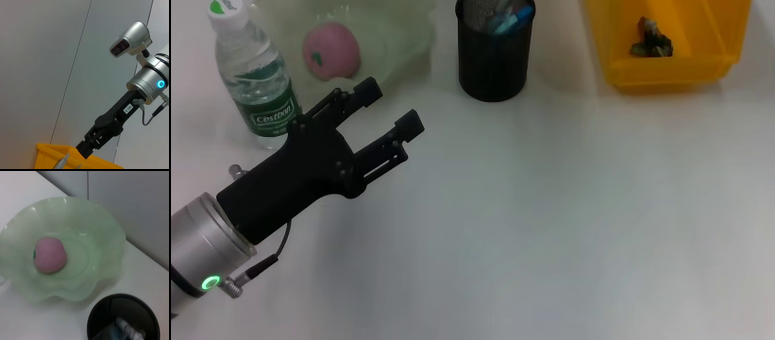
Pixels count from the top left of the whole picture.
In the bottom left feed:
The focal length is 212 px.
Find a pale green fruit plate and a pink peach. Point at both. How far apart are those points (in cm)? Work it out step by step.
Pale green fruit plate: at (108, 238), depth: about 39.9 cm
Pink peach: at (49, 255), depth: about 36.0 cm
Offset in the image plane: about 10.6 cm
Depth offset = 39.9 - 36.0 = 3.9 cm
Distance = sqrt(offset in the image plane^2 + depth offset^2) = sqrt(10.6^2 + 3.9^2) = 11.3 cm
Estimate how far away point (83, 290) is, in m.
0.341
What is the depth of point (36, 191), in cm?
51.1
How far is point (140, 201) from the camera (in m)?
0.347
